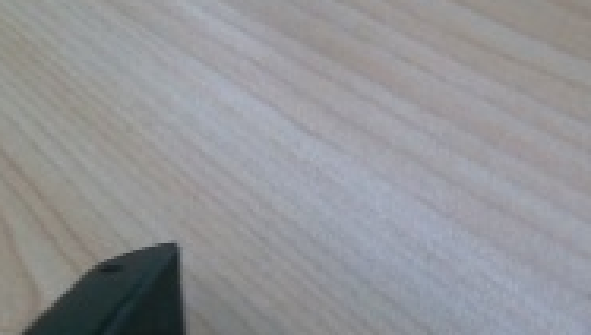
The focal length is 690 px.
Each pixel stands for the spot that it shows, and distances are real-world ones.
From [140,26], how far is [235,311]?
0.222 ft

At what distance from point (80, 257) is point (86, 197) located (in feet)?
0.039

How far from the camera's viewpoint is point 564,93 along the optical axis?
0.433ft

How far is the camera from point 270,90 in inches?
5.40

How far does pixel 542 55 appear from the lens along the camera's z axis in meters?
0.138

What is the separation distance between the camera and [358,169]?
125 mm

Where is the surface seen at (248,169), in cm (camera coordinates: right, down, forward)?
(-0.8, 0.1, 12.7)

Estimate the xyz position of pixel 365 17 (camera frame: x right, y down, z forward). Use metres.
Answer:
(0.015, -0.031, 0.147)

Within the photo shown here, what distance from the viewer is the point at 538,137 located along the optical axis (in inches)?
4.97

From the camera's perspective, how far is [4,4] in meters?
0.155

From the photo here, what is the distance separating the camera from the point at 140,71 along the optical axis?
0.467 ft

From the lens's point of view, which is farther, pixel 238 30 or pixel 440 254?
pixel 238 30

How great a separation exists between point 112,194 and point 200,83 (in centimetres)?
2.9

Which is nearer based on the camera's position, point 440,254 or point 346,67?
point 440,254

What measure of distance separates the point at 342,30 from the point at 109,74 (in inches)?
1.86

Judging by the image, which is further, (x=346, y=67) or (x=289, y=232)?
(x=346, y=67)

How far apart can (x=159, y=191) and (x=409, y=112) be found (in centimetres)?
4.8

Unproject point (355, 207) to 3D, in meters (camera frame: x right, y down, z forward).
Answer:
(0.011, 0.007, 0.121)

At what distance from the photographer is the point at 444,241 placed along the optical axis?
115 mm

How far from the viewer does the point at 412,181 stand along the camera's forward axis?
0.403ft
